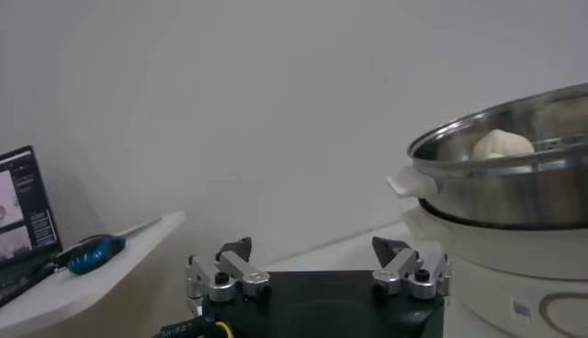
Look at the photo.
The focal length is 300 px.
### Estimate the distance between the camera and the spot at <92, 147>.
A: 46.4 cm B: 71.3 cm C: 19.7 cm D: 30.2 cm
B

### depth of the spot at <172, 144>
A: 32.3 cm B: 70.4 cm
B

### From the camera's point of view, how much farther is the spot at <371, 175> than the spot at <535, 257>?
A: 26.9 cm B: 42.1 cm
B

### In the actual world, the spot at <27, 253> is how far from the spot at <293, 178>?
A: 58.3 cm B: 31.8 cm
A

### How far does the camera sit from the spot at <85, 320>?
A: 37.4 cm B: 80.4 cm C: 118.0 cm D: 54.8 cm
B

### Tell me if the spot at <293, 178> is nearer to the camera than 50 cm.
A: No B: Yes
A

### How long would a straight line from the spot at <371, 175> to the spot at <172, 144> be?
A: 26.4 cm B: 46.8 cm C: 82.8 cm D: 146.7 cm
B

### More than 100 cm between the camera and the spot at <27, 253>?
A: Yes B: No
B

